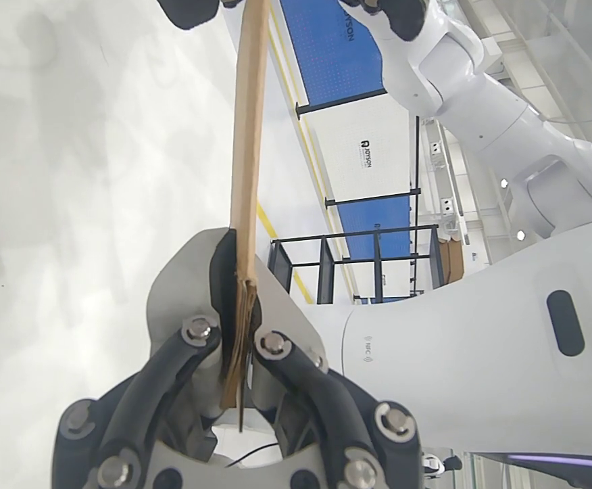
**What is the depth value of pixel column 528, row 138 (centimeters)?**
I'd say 46.7 cm.

**What is the depth value of pixel column 153, row 166 (centimeters)?**
I'd say 34.0 cm.

**What is the depth value of pixel column 113, row 288 (centimeters)?**
I'd say 26.7 cm.

**What is the depth value of pixel column 324, row 323 (centimeters)?**
I'd say 53.8 cm.

